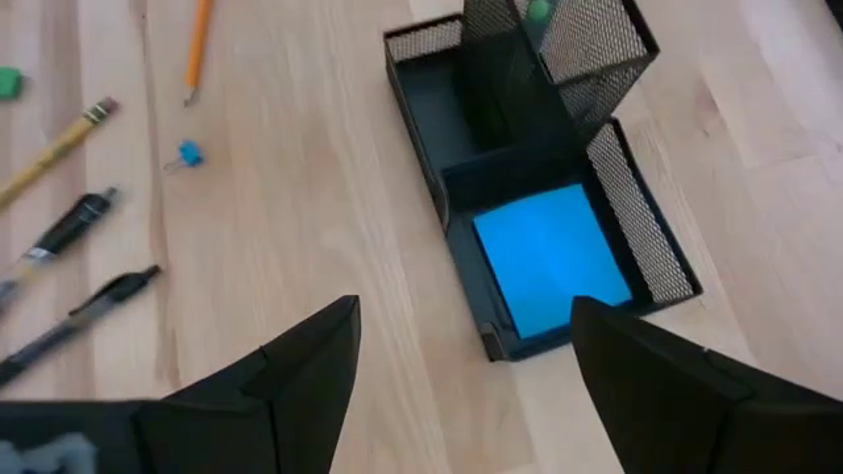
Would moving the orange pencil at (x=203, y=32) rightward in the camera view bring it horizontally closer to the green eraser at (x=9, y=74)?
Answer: no
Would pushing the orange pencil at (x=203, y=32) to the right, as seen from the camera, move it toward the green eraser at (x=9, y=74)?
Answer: no
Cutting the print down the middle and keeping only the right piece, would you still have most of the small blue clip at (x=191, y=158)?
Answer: no
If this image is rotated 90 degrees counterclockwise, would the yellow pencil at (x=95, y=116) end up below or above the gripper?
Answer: below
